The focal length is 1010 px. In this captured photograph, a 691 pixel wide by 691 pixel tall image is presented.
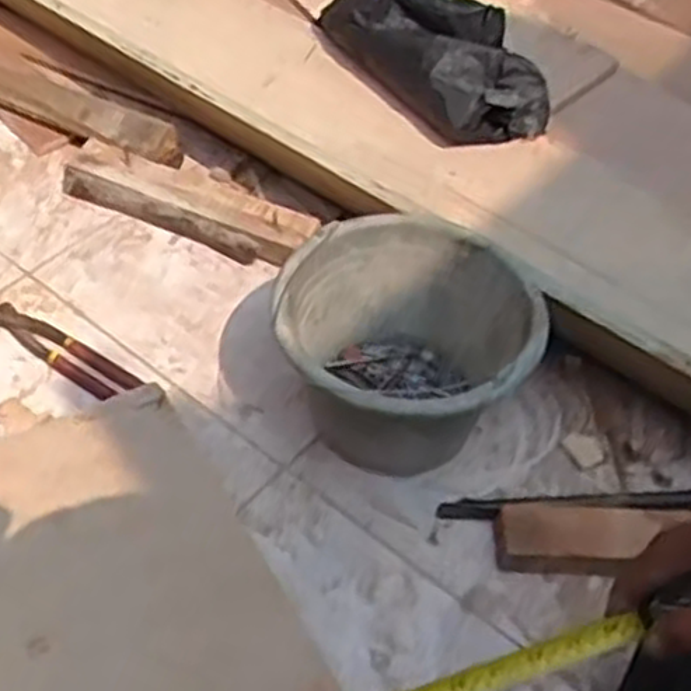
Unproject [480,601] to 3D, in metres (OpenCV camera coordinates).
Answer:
(0.116, 0.223, 0.911)

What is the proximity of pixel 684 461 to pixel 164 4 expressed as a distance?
894 mm

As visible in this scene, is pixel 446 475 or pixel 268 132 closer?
pixel 446 475

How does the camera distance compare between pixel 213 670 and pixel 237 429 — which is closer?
pixel 213 670

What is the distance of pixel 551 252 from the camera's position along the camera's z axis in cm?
113.3

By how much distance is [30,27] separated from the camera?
143.8cm

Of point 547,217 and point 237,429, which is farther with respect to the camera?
point 547,217

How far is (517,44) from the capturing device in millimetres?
1310

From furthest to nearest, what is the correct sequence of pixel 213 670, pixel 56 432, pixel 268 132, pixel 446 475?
pixel 268 132
pixel 446 475
pixel 56 432
pixel 213 670

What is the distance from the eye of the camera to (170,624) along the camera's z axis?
81.4 centimetres

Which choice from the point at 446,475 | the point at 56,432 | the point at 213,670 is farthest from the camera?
the point at 446,475

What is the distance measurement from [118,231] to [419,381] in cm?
41.4

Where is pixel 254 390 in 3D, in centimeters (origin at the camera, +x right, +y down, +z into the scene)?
(-9.7, 4.6, 105.8)

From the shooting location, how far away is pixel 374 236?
1.017 m

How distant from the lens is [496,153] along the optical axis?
3.868 feet

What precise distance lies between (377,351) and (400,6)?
45.7 cm

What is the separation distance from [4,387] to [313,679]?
45.6 cm

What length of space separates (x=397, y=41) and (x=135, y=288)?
444 mm

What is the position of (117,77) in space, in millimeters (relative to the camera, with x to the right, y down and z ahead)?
(-316, -370, 1351)

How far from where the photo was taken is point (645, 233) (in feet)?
3.682

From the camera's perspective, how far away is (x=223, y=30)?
134.3 cm

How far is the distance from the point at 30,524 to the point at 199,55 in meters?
0.748

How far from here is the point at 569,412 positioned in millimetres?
1064
